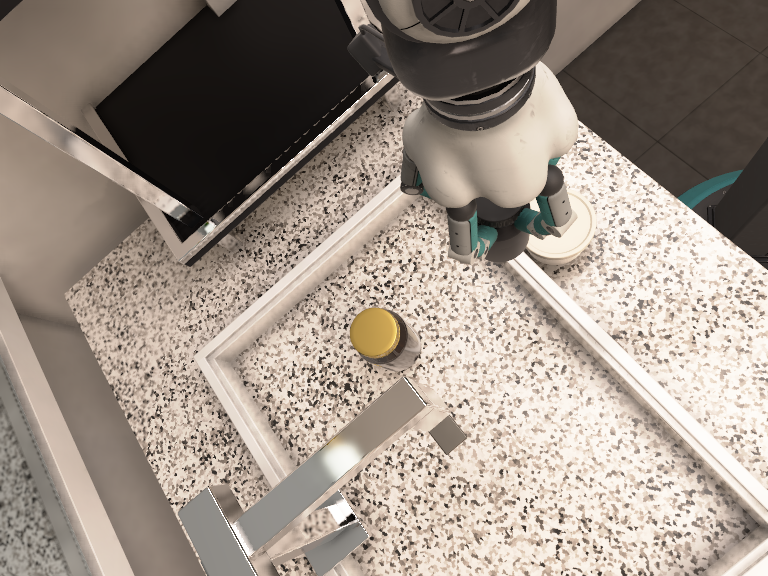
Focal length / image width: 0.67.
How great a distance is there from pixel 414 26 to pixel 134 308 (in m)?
0.81

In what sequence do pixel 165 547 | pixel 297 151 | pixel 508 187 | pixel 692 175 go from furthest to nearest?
pixel 692 175
pixel 165 547
pixel 297 151
pixel 508 187

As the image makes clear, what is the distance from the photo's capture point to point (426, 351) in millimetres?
709

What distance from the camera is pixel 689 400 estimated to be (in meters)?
0.61

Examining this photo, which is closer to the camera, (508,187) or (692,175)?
(508,187)

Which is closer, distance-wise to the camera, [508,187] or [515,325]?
[508,187]

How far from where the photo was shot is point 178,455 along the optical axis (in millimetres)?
772

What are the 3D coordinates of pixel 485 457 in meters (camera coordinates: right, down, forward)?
(0.126, 0.211, 0.652)

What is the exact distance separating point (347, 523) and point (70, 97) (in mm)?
768

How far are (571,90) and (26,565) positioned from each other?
179.5cm

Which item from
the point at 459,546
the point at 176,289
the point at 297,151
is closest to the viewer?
the point at 459,546

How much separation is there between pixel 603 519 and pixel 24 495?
28.74 inches

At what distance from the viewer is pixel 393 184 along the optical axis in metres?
0.74

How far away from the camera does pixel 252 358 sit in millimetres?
780

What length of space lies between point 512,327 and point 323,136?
0.36m

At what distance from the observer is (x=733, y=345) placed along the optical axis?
1.996 ft

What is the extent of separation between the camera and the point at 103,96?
0.86m

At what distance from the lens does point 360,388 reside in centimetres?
72.1

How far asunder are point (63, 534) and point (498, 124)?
0.77 m

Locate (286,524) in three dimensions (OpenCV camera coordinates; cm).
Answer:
(-7.5, 18.2, 40.2)

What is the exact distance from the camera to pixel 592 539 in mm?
597

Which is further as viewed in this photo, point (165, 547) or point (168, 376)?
point (165, 547)

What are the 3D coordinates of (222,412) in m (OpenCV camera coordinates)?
(-0.238, 0.183, 0.771)
